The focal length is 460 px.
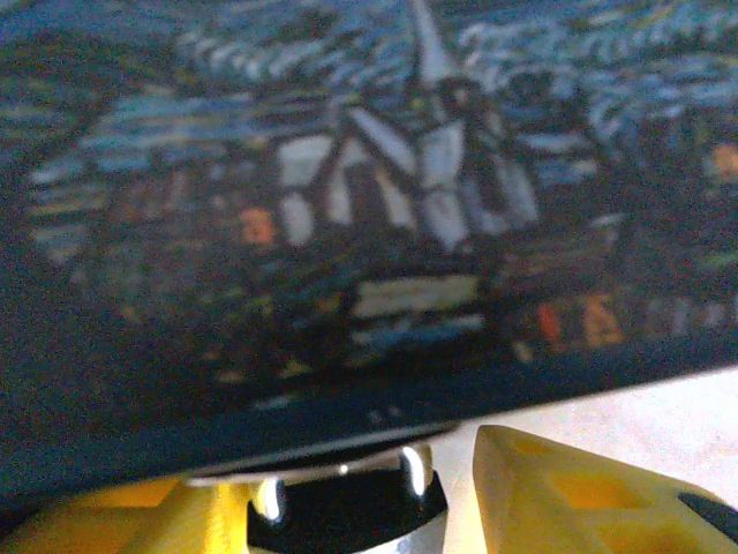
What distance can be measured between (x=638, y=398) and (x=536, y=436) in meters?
0.041

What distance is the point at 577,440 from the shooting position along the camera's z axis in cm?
10.3

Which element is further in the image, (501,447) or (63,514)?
(501,447)

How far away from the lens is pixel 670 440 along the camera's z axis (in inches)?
4.09

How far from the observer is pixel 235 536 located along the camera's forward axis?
0.081 m

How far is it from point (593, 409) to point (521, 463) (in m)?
0.044

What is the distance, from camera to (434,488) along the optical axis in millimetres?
90

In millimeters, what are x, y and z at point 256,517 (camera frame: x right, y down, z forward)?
(-19, 43, 82)

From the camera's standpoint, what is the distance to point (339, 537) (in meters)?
0.081

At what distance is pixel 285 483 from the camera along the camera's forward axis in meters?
0.086

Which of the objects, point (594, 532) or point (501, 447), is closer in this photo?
point (594, 532)

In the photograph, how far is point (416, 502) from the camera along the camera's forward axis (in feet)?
0.286

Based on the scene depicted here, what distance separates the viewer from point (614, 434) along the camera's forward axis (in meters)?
0.104

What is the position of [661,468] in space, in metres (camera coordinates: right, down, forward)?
(0.068, 0.042, 0.102)

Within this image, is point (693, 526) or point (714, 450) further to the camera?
point (714, 450)

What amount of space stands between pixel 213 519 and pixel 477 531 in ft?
0.194

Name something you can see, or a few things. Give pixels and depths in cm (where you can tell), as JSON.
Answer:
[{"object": "blue painted tin", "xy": [381, 208]}, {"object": "padlock", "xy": [346, 517], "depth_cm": 8.4}]

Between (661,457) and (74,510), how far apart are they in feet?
0.379
